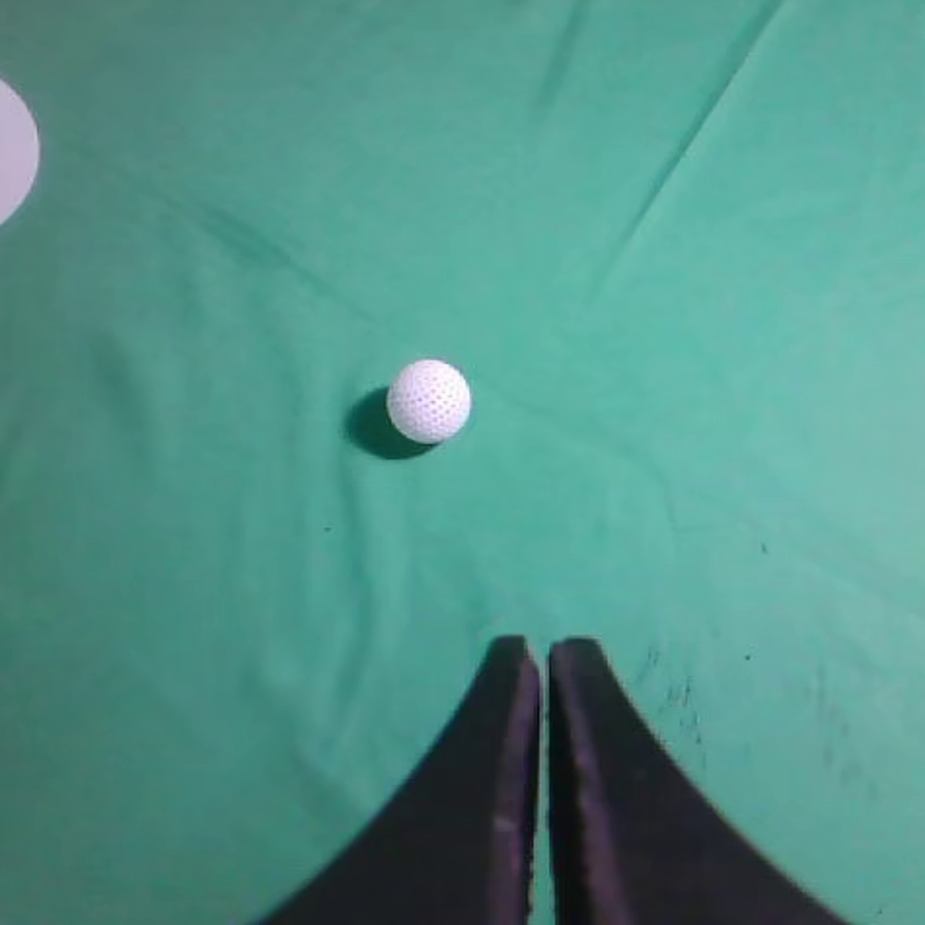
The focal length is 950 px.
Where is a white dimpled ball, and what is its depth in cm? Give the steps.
Location: (429, 394)
Opposite edges: (388, 402), (470, 402)
Size in pixels = 470 - 388 = 82 px
Physical size: about 3.9 cm
Distance = focal length * physical size / size in pixels = 950 * 3.9 / 82 = 45.2 cm
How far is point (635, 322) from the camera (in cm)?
51.2
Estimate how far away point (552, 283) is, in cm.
52.1
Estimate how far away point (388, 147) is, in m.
0.558
